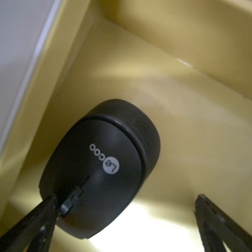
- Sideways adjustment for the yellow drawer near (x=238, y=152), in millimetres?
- 77 millimetres right
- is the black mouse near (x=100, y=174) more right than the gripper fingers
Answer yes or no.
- No
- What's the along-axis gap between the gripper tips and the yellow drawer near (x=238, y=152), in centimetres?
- 1.9 centimetres
